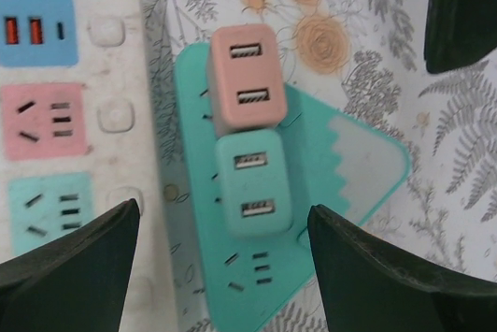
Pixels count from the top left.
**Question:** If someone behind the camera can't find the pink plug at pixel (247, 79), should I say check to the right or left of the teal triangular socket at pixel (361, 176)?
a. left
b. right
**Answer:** a. left

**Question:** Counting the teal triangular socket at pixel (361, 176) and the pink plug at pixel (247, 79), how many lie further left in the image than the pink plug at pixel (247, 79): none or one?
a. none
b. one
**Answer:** a. none

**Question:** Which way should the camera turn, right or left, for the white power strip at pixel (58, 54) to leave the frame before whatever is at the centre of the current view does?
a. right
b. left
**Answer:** a. right

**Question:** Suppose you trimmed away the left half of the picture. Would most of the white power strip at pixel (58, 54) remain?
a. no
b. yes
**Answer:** a. no

